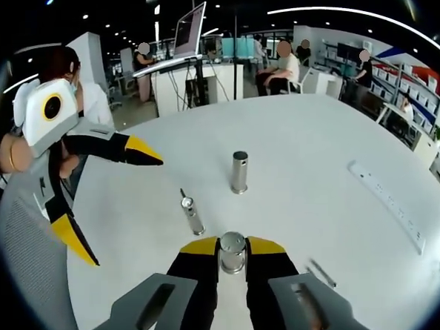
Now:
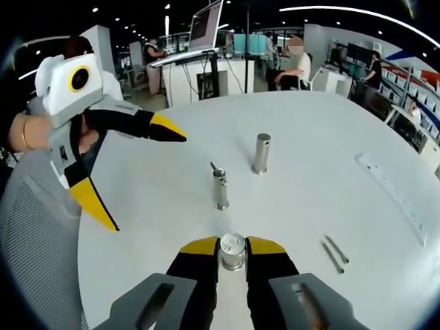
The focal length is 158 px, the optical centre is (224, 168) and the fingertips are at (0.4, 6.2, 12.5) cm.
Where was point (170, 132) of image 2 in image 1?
[145, 156]
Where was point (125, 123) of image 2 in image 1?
[102, 148]
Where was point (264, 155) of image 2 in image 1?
[242, 174]
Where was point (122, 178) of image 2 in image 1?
[104, 201]
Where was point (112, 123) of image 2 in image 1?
[90, 148]
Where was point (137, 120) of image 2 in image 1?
[113, 145]
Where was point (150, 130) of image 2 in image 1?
[126, 155]
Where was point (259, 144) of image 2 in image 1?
[236, 163]
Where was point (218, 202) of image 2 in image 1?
[194, 229]
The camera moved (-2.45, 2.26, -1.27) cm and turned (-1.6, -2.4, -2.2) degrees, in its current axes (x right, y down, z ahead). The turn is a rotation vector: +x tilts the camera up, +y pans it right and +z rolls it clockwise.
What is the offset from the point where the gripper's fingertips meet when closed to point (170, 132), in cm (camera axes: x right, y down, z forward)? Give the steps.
Same point in image 1: (145, 156)
Lens distortion: too large to triangulate
Estimated depth ≈ 16.7 cm
Right of the camera ≈ -6.1 cm
Down from the camera ≈ -4.0 cm
From the fingertips = (right, down, depth) − fingertips = (-6.1, -4.0, 16.7) − (0.4, 6.2, 12.5) = (-6.5, -10.2, 4.2) cm
Between the fingers? no
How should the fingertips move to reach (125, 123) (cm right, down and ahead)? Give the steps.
Same point in image 1: (102, 148)
Lens distortion: too large to triangulate
Estimated depth ≈ 15.0 cm
Right of the camera ≈ -11.4 cm
Down from the camera ≈ -5.1 cm
From the fingertips = (right, down, depth) − fingertips = (-11.4, -5.1, 15.0) − (0.4, 6.2, 12.5) = (-11.8, -11.3, 2.5) cm
Between the fingers? no
